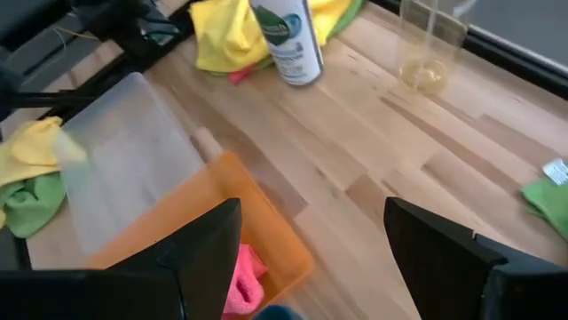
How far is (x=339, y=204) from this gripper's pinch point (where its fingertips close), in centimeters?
27.4

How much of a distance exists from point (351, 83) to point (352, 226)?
0.22m

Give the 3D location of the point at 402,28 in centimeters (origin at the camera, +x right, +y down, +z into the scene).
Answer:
(13.9, -16.2, 35.0)

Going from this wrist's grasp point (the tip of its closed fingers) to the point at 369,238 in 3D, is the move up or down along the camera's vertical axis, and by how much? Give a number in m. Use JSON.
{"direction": "down", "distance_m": 0.075}

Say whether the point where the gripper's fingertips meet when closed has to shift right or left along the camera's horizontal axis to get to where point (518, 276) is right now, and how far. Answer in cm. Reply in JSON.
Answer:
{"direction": "right", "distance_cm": 3.3}

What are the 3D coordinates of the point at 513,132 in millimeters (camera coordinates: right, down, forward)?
(278, -35, 352)

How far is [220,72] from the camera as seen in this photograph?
1.716 feet

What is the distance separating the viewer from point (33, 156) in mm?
493

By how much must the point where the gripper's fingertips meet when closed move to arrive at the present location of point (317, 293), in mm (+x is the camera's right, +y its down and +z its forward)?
(23, 137, 229)

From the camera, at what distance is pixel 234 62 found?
486mm

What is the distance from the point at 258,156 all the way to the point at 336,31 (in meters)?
0.26

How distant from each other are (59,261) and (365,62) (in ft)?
1.92

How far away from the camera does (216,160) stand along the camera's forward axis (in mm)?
373

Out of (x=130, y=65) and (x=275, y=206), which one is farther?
(x=130, y=65)

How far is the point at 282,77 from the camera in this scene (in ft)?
1.61

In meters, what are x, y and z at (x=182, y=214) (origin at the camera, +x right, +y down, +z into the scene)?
(-0.149, 0.074, 0.402)

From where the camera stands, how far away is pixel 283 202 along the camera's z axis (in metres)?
0.40

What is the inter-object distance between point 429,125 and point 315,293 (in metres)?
0.26

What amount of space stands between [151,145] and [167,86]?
13.1 cm

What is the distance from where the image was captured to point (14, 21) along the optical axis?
2.441 ft

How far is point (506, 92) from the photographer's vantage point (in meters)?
0.38

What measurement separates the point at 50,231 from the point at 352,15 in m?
0.64

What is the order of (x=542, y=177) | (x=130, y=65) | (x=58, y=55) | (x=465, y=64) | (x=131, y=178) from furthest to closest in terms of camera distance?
(x=58, y=55), (x=130, y=65), (x=131, y=178), (x=465, y=64), (x=542, y=177)

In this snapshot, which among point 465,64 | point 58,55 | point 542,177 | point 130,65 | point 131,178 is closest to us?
point 542,177

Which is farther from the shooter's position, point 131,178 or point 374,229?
point 131,178

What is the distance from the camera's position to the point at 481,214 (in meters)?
0.33

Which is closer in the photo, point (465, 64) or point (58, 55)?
point (465, 64)
